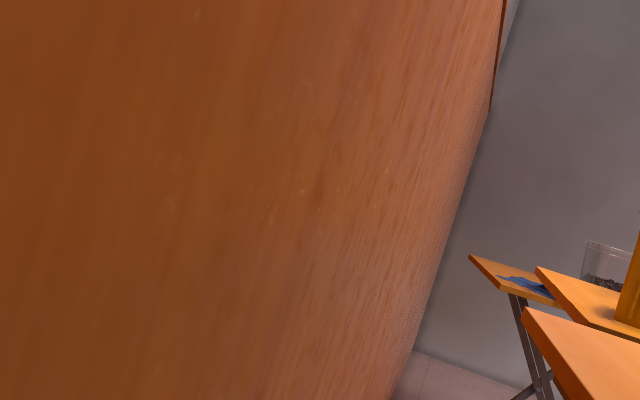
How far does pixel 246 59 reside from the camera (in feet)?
0.592

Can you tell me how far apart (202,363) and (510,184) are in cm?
283.0

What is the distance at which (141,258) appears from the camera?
157 mm

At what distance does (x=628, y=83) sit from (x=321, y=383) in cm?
273.4

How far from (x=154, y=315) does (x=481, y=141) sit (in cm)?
288.5

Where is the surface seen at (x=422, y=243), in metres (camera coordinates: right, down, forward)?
(0.208, 0.088, 1.231)

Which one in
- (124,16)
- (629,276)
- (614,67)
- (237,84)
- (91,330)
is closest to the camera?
(124,16)

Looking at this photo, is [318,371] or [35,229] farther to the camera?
[318,371]

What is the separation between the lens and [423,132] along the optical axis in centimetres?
66.1

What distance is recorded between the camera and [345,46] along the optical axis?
0.901 feet

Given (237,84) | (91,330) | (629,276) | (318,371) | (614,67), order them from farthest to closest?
(614,67) > (629,276) > (318,371) > (237,84) > (91,330)

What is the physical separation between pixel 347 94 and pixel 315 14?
0.271ft

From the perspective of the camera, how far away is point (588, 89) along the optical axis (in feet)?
9.193

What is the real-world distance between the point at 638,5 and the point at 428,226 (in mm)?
2154

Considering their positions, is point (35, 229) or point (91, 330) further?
point (91, 330)

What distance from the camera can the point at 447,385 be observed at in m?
2.611

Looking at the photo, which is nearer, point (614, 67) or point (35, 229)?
point (35, 229)

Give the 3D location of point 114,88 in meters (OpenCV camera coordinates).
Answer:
(-0.042, -0.023, 0.125)

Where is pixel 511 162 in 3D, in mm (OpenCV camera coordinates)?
(912, -179, 2886)

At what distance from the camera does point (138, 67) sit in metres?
0.130

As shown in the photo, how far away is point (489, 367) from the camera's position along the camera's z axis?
9.538 ft

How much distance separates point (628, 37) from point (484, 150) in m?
0.808

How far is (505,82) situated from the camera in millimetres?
2894
